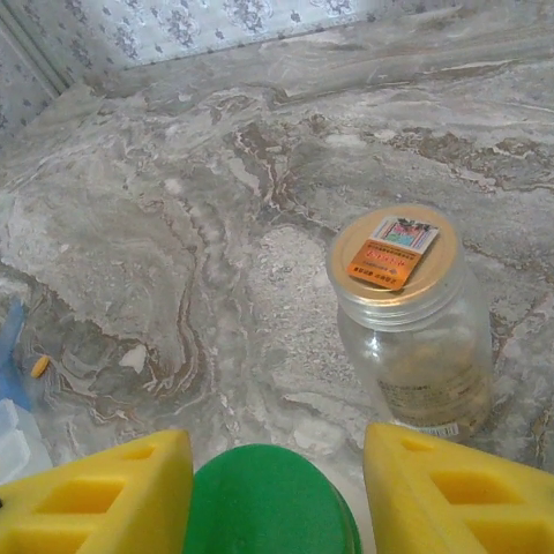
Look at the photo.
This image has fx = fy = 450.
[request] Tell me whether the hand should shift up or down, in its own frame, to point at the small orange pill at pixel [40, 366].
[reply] In the tool frame, the vertical direction toward the small orange pill at pixel [40, 366] is down.
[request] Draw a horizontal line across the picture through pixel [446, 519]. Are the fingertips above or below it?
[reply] In the picture, the fingertips are above pixel [446, 519].
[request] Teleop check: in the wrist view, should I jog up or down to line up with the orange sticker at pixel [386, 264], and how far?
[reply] A correction of 20 millimetres up.
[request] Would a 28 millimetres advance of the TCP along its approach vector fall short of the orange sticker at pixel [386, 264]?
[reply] Yes
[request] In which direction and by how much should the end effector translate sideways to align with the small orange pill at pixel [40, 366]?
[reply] 160 millimetres left.
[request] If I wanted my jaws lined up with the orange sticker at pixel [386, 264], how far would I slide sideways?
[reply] For the orange sticker at pixel [386, 264]: 31 millimetres right.
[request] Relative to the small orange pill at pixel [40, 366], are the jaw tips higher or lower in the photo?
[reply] In the photo, the jaw tips appear lower than the small orange pill at pixel [40, 366].
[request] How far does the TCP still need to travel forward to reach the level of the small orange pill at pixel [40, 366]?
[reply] Something like 184 millimetres.
